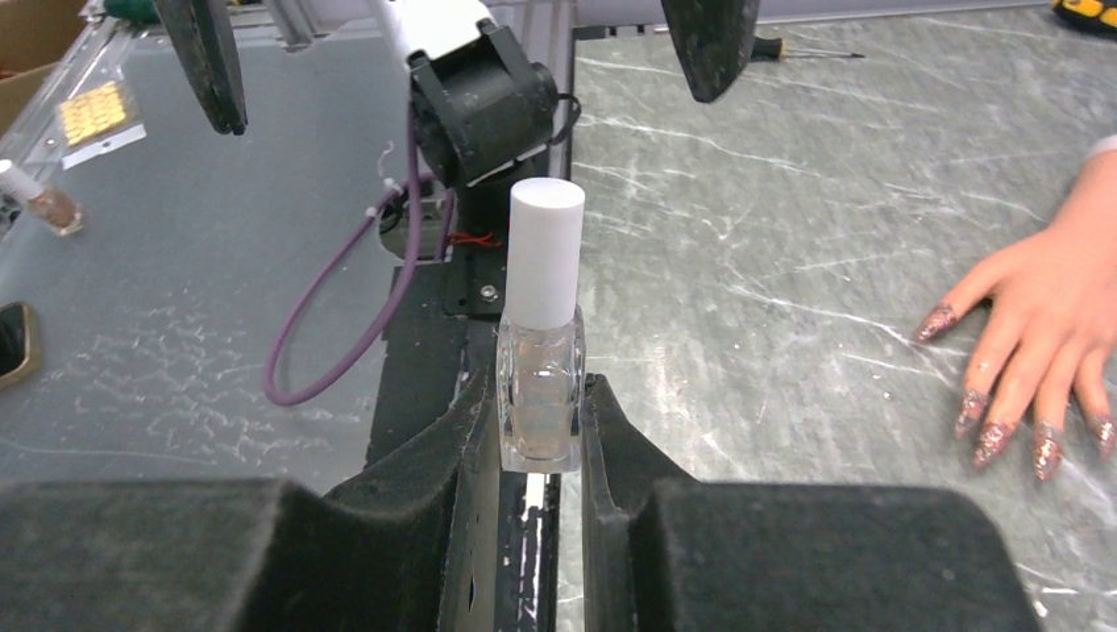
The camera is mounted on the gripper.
> How long is the white cap located at [548, 198], measured along its longest visible side, in centimetres? No need to be exact. Leave out the unit.
3
> What's the 3D distance the small bottle located at [540, 339] to the phone located at [21, 354], in centimetres? No need to be exact. Leave out the unit.
51
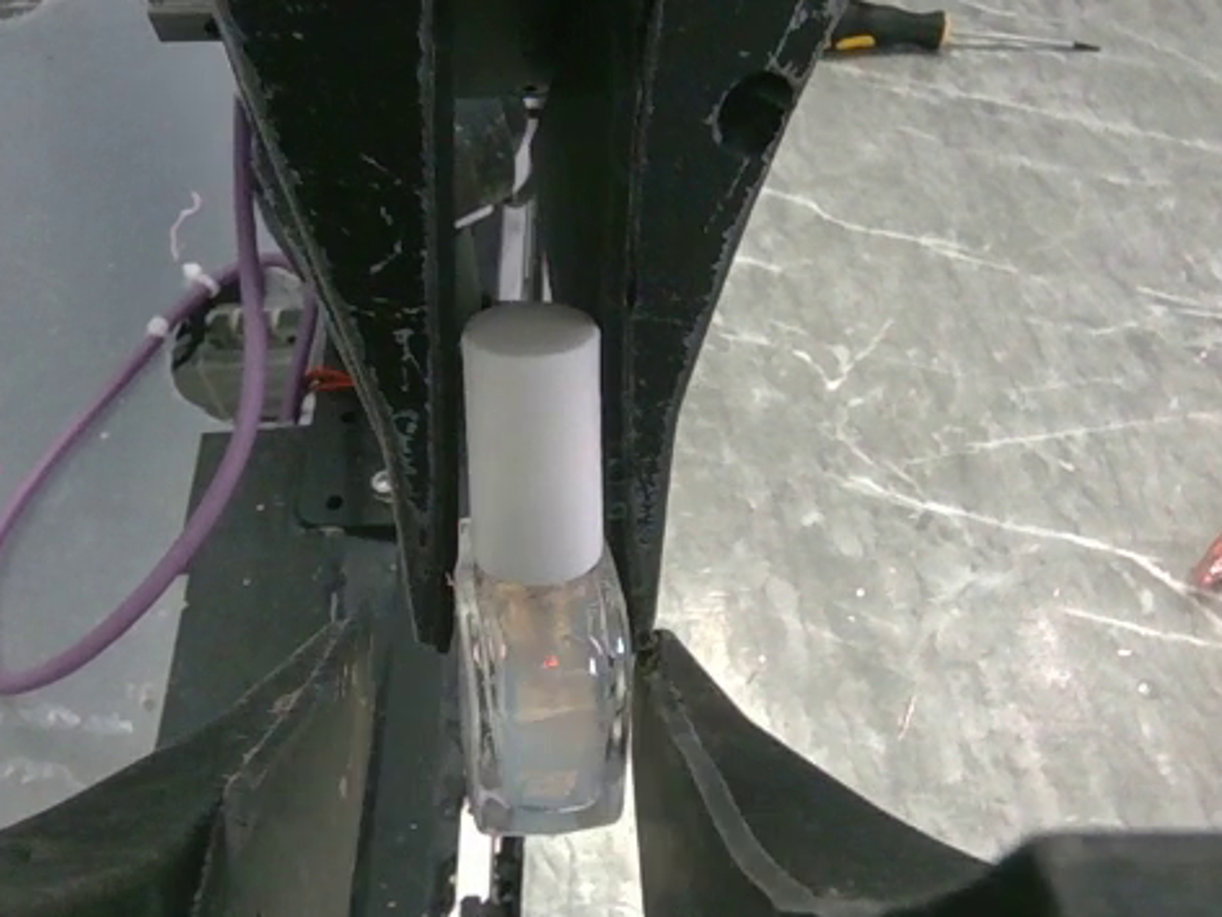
> What's the 3D distance the white cap located at [526, 340] to the small bottle located at [542, 617], in centimetres? No need to be exact. Leave out the unit.
3
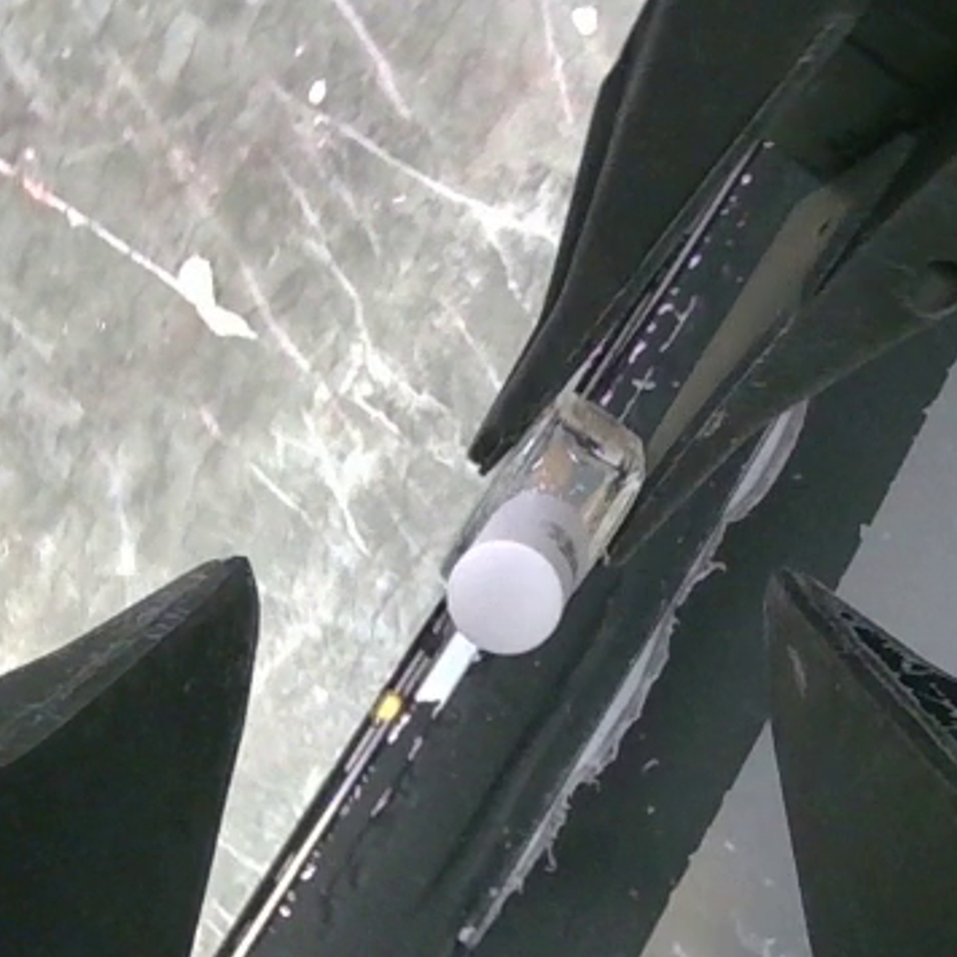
> What's the 3D distance the small bottle located at [565, 485] to the small white cylinder located at [517, 568], in centimetres? No need to be exact. Leave out the unit.
2
